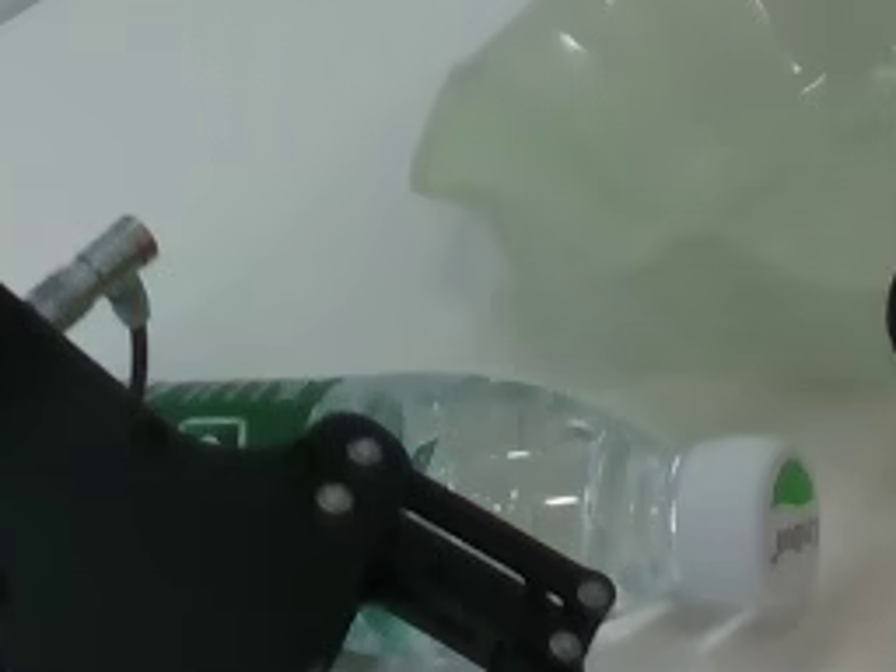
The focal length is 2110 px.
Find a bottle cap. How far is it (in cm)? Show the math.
Location: (747, 505)
Opposite edges: (745, 439), (745, 607)
Span in the image = 607 - 439 = 168 px
Physical span ≈ 3.2 cm
Distance = focal length × physical span / span in the image = 2110 × 3.2 / 168 = 40.2 cm
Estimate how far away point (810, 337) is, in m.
0.454
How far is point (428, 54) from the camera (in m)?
0.718
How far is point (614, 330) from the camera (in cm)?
53.3
